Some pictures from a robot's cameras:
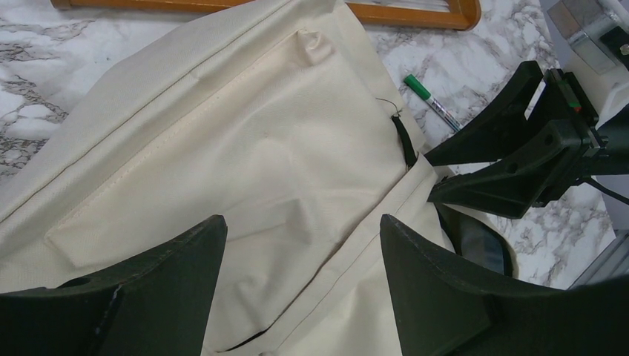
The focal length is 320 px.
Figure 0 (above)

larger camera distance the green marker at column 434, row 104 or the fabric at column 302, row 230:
The green marker.
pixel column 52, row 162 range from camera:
18.8 centimeters.
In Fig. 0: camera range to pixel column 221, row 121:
22.4 centimeters.
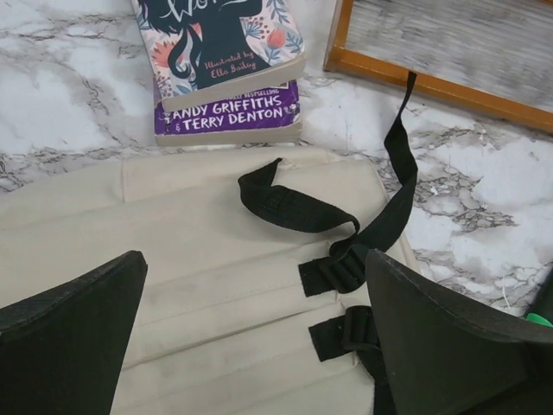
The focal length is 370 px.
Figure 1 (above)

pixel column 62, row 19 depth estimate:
35.7 centimeters.
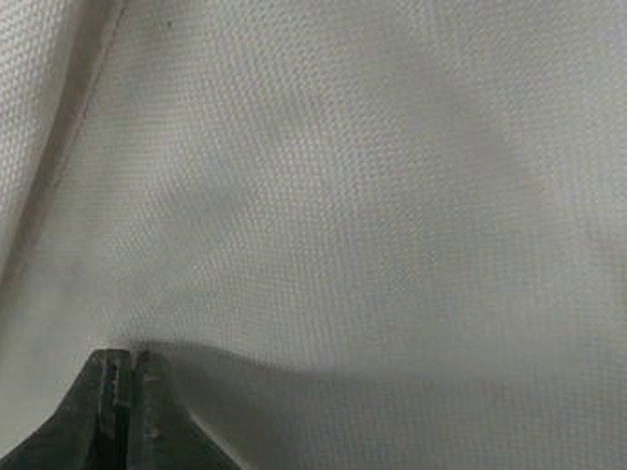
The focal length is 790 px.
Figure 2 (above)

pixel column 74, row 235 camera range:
14.4 centimeters.
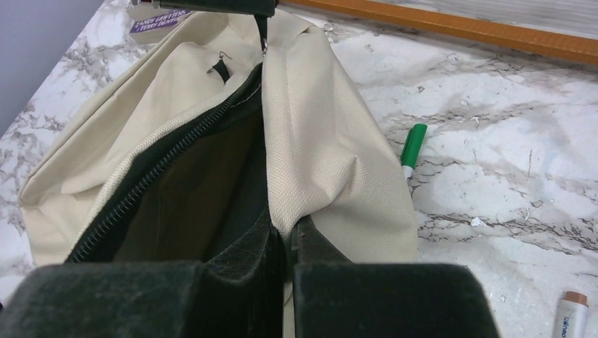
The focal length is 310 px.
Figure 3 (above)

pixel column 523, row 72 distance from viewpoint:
26.6 centimeters.
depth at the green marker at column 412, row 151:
26.3 centimeters.
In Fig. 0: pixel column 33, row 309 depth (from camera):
4.7 centimeters.
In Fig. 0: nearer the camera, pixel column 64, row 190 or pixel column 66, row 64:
Pixel column 64, row 190.
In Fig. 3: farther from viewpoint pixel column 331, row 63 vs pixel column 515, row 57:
Pixel column 515, row 57.
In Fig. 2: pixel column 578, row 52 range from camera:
11.4 centimeters.
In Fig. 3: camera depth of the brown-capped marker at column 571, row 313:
19.0 centimeters.
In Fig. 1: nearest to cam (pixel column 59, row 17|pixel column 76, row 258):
Pixel column 76, row 258.
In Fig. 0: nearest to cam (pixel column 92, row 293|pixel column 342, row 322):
Pixel column 92, row 293.
